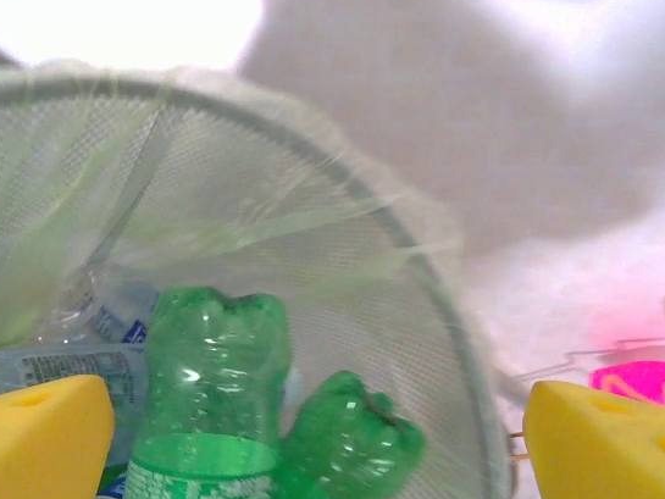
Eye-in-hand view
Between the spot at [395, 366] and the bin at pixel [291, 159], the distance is 116 millimeters.
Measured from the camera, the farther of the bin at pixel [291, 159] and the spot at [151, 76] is the bin at pixel [291, 159].
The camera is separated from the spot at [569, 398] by 83 millimeters.
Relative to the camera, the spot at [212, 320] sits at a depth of 194 millimeters.
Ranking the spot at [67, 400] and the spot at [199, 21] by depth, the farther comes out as the spot at [199, 21].
